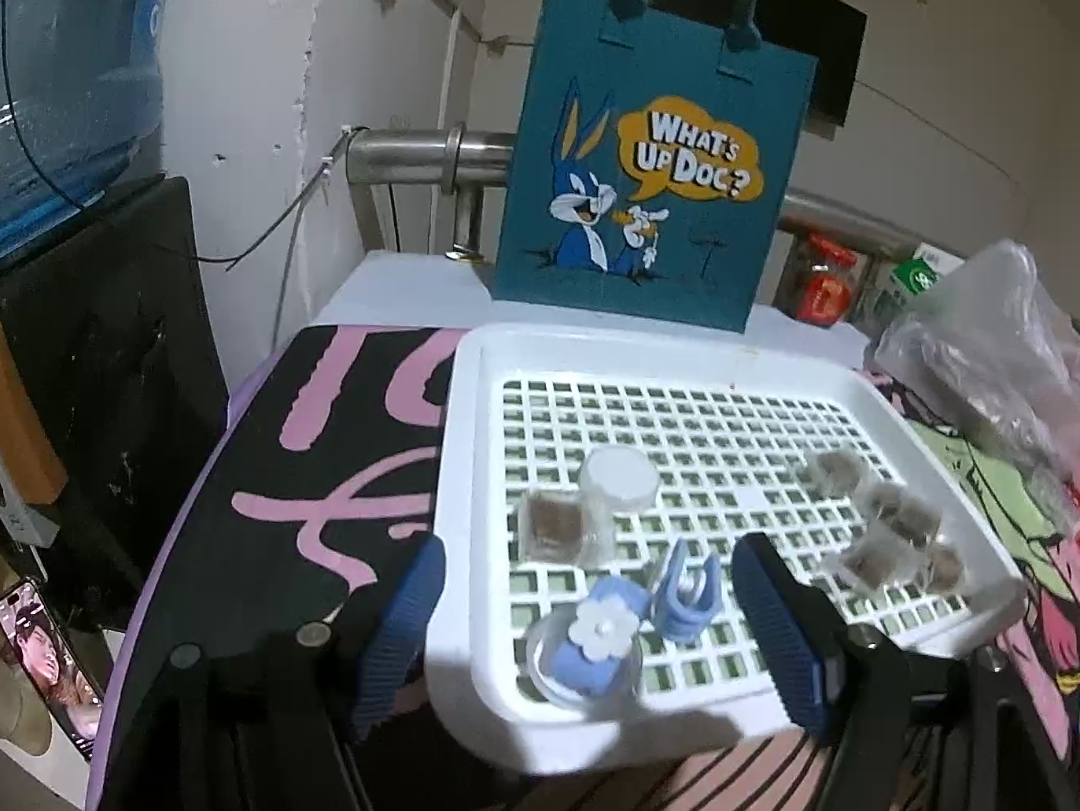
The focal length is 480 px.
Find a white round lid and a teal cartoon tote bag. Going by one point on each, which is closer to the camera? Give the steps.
White round lid: at (623, 475), depth ≈ 23.1 cm
Teal cartoon tote bag: at (657, 135), depth ≈ 37.8 cm
Compare the depths: 23.1 < 37.8
Closer: white round lid
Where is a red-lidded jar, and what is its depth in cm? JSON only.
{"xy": [828, 269], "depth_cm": 50.1}
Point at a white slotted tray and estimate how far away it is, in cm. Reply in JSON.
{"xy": [723, 419], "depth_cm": 30.7}
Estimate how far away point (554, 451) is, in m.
0.26
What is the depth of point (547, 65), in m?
0.32
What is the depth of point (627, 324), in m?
0.44
